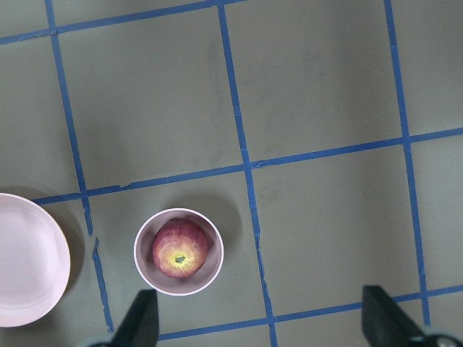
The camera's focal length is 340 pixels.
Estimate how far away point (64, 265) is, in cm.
48.7
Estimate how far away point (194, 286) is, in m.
0.475
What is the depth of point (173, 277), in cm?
47.8
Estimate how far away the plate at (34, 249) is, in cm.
50.4
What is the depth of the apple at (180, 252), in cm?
45.7
